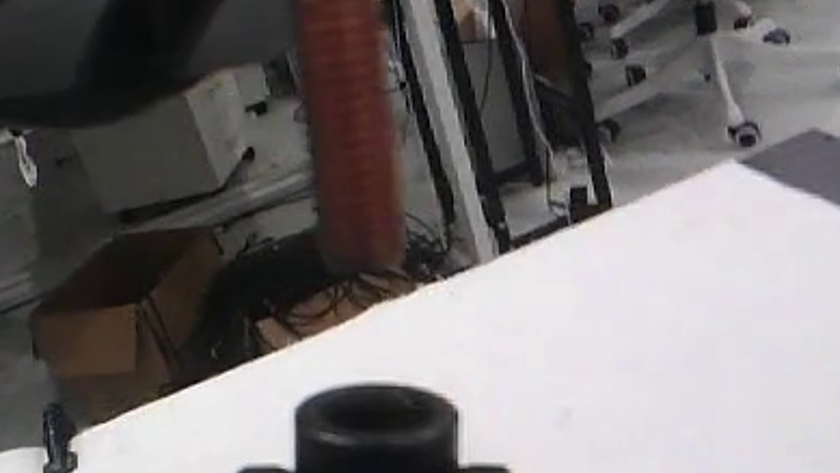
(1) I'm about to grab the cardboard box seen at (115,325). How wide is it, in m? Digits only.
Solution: 0.44
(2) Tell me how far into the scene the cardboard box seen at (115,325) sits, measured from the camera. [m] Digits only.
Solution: 2.07
